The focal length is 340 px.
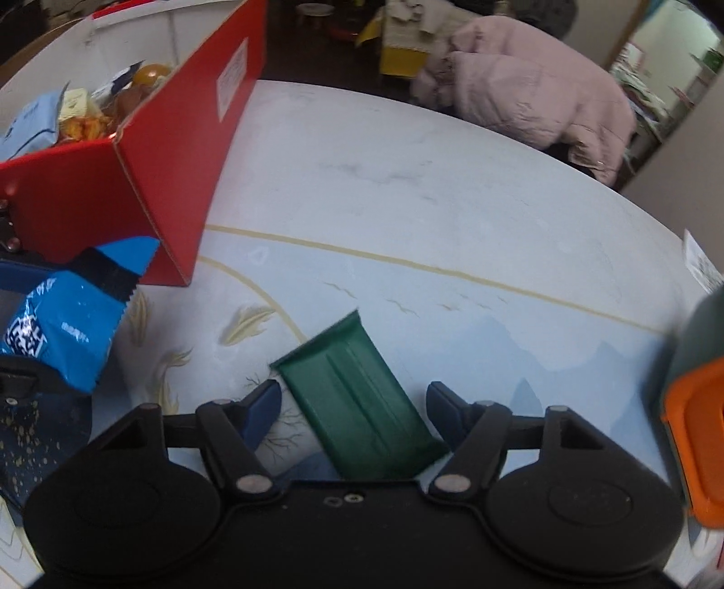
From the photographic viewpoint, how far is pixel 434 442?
0.501ft

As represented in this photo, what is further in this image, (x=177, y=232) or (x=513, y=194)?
(x=513, y=194)

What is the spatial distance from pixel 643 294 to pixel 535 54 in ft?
2.211

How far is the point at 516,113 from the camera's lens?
0.540 metres

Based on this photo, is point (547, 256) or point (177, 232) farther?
point (547, 256)

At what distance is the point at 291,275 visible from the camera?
0.188m

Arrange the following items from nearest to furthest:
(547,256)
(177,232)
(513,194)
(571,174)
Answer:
(177,232) < (547,256) < (513,194) < (571,174)

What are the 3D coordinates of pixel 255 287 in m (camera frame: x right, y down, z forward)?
(-0.056, -0.012, 0.182)

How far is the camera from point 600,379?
0.638 ft

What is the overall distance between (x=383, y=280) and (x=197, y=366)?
0.375 feet

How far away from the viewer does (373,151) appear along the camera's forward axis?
0.787 ft

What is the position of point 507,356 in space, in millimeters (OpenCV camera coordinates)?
(93, 29, 190)

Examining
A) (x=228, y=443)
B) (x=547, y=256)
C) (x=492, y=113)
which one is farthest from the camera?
(x=492, y=113)

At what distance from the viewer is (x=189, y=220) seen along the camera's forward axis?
15.7 centimetres

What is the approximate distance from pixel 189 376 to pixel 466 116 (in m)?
0.762

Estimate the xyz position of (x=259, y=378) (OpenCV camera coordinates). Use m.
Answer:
(-0.048, 0.035, 0.163)

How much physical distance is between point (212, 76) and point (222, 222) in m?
0.091

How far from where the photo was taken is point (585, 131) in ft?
1.811

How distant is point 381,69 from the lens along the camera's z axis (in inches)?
52.55

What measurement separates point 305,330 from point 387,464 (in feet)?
0.263

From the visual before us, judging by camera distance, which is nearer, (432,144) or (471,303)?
(471,303)

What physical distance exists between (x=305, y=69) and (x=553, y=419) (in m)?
1.909

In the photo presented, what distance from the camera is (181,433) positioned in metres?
0.083
